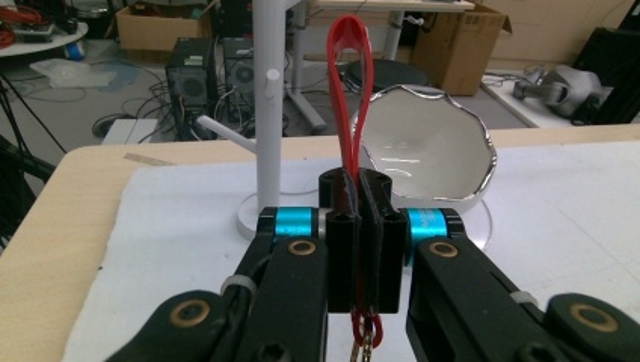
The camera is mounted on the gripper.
Depth-wise, how much farther is the surface at (x=216, y=58) than the white stand seen at (x=270, y=113)? Answer: 142.6 cm
Depth-wise, how much farther is the surface at (x=89, y=121) than the surface at (x=206, y=189)? Answer: 132.0 cm
Depth-wise, how much farther is the surface at (x=148, y=59) than the surface at (x=566, y=216)? Answer: 190.0 cm
Depth-wise, how much farther is the surface at (x=26, y=89) than the surface at (x=6, y=213)? Answer: 92.6 cm
Tell me how far it is between the red strap seen at (x=352, y=91) and the surface at (x=566, y=216). Answer: 89.5 cm
Please tell me the depth of the red strap seen at (x=352, y=91) as seen from the camera. Answer: 116.6 cm
